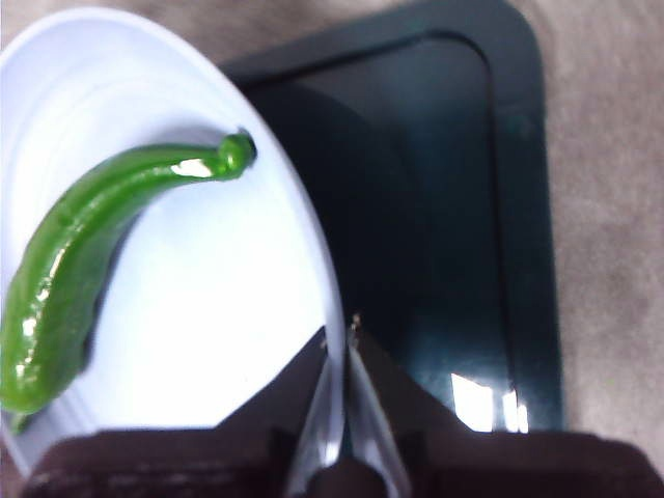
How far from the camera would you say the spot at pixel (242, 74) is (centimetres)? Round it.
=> 17cm
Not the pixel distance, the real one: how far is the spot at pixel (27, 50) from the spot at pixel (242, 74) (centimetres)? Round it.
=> 7cm
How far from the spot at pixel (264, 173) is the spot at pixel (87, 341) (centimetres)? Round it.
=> 12cm
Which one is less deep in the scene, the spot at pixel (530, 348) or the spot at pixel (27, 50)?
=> the spot at pixel (530, 348)
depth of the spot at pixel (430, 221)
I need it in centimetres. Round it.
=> 14cm
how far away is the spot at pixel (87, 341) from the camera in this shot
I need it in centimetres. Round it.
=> 21cm
